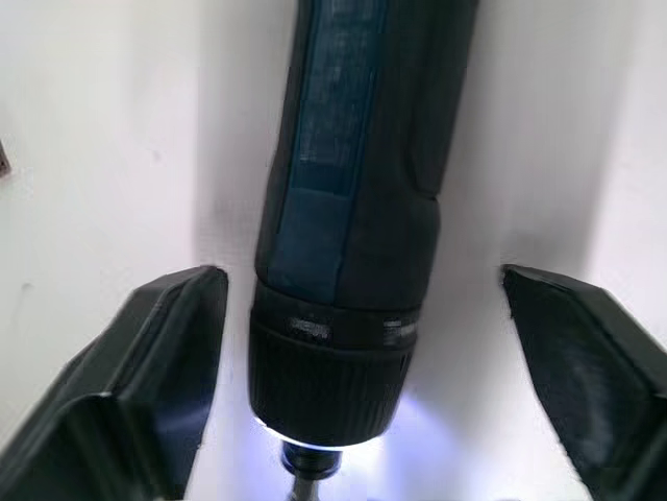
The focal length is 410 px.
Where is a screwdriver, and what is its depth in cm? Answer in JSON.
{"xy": [354, 199], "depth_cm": 7.8}
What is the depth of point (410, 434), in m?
0.110
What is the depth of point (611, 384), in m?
0.062
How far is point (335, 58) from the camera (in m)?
0.075
